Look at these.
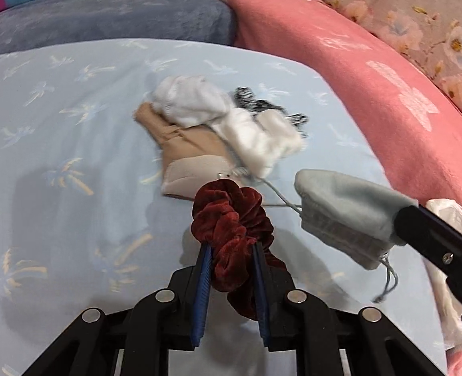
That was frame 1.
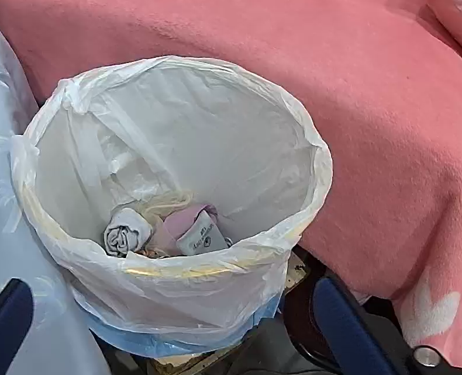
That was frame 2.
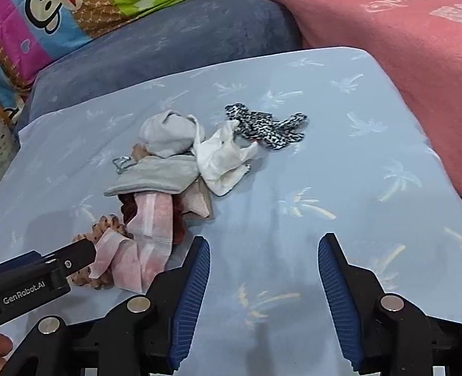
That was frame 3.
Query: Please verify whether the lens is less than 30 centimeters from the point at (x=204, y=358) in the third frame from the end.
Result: yes
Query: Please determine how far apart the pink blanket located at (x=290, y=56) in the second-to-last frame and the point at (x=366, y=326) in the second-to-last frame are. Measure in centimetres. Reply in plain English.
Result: Around 31.8 centimeters, point to point.
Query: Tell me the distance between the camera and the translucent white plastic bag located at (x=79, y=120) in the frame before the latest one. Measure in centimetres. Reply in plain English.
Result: Depth: 31.1 centimeters.
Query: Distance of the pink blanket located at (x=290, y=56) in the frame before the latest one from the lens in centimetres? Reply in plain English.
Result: About 35.5 centimeters.
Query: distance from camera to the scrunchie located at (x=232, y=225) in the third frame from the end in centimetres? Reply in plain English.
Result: Close to 11.8 centimeters.
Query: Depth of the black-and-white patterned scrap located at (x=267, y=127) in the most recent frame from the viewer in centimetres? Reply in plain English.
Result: It's about 32.4 centimeters away.
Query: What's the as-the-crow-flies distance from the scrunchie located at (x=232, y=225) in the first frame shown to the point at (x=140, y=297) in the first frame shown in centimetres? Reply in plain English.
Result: It's about 9.3 centimeters.
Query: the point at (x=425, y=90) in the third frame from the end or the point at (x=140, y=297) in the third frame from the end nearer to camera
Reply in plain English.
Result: Looks like the point at (x=140, y=297) in the third frame from the end.
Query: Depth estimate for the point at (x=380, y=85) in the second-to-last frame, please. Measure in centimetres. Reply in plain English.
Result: I'd estimate 34.6 centimeters.
